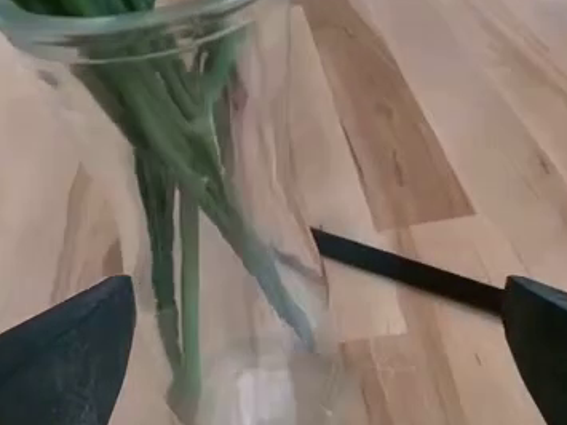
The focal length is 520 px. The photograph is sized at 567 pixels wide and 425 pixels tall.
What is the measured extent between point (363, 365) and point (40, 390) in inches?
4.98

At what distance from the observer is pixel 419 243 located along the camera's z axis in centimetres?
21.3

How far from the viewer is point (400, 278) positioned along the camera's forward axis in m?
0.20

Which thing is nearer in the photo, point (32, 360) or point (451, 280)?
point (32, 360)

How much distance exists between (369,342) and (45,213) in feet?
0.55

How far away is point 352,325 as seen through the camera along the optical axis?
190 mm

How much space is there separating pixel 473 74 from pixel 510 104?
3.4cm

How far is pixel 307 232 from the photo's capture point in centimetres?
22.0

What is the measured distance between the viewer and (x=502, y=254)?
20.5cm

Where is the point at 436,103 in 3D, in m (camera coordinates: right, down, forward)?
(0.083, -0.059, 0.280)

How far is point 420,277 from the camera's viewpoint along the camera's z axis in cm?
20.0

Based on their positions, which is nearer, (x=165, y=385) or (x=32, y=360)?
(x=32, y=360)

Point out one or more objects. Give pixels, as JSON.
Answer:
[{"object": "clear glass vase", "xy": [189, 222]}]

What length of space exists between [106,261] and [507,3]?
313 mm

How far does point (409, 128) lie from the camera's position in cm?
26.7

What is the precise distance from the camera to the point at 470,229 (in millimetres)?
216

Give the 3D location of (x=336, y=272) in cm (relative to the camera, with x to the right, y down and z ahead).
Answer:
(2.1, 2.4, 20.6)

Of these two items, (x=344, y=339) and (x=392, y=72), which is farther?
(x=392, y=72)
